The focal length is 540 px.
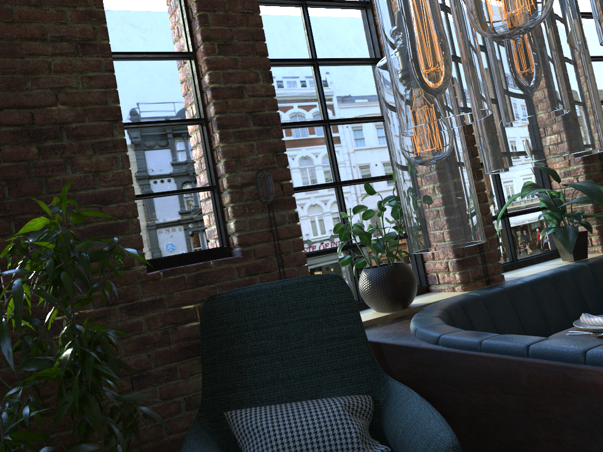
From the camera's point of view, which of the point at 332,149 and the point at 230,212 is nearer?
the point at 230,212

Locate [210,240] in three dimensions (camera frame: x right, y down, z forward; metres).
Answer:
(-0.40, 0.06, 2.38)

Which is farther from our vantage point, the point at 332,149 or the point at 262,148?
the point at 332,149

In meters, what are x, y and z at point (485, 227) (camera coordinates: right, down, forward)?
(1.00, 0.01, 3.06)

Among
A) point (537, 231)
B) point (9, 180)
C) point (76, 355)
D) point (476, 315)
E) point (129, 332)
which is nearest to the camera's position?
point (76, 355)

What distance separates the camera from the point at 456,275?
2938mm

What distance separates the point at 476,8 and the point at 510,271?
3318 mm

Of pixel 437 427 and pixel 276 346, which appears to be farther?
pixel 276 346

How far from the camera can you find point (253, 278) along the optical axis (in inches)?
90.6

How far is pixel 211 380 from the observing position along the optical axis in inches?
78.9

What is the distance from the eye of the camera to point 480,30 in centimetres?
38

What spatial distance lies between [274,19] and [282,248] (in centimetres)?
129

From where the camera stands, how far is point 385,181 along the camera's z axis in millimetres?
3107

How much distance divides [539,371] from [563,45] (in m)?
1.43

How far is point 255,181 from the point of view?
2.36 m

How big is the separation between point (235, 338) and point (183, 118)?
1009 mm

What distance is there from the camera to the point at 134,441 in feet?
6.49

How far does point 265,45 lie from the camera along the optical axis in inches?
97.2

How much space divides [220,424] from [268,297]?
1.61 feet

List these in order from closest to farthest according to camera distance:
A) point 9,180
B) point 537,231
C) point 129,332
point 9,180
point 129,332
point 537,231

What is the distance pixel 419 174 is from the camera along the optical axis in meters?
0.58

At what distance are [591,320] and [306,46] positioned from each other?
189 centimetres

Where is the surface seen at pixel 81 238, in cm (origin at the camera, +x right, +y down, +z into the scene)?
(-82, 5, 196)
